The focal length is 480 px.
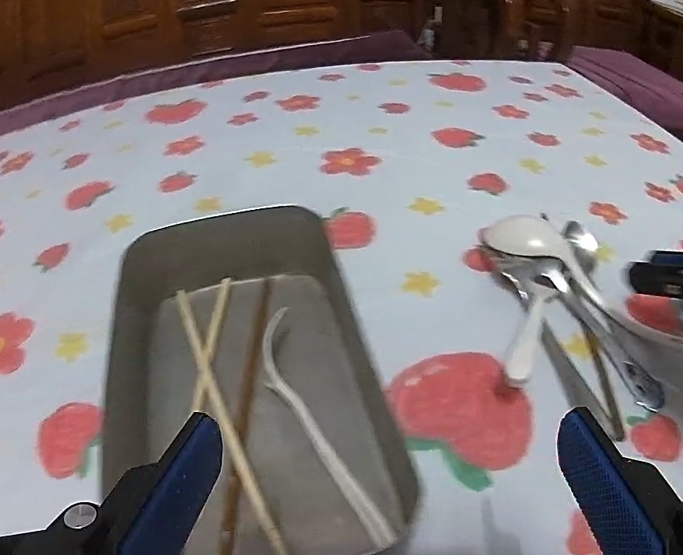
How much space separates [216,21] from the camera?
113.0cm

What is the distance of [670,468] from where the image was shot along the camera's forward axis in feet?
0.644

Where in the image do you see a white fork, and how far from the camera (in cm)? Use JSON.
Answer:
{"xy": [315, 428], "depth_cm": 22.4}

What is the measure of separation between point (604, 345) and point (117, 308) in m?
0.283

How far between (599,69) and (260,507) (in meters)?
1.233

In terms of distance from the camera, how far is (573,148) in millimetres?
467

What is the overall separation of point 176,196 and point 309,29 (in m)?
0.981

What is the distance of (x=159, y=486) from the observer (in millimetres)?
85

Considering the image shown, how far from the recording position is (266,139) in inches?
19.14

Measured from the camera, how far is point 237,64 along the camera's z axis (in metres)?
1.064

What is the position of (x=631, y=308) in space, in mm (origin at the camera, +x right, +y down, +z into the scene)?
(199, 21, 287)

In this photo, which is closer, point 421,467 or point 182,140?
point 421,467

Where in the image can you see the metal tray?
(362,350)

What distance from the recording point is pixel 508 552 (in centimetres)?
17.9

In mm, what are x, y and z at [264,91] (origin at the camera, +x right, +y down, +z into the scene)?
(-106, -248, 601)

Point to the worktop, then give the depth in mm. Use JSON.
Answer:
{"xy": [253, 132], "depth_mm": 500}

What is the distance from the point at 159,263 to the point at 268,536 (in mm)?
176

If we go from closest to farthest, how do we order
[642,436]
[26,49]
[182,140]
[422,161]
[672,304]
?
[642,436]
[672,304]
[422,161]
[182,140]
[26,49]

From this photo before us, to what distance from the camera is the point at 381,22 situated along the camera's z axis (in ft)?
3.947

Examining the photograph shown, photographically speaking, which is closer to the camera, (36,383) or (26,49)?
(36,383)
